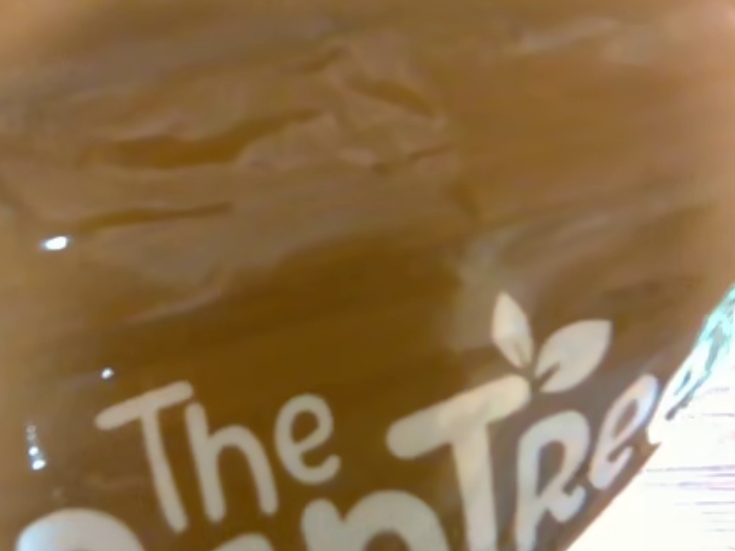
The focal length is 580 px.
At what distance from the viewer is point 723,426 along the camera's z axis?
0.249m

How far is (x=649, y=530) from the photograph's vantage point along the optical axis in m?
0.257

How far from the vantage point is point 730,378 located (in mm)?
246

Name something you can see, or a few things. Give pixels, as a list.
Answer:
- brown pouch (271, 249)

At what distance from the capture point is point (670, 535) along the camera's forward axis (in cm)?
25.7
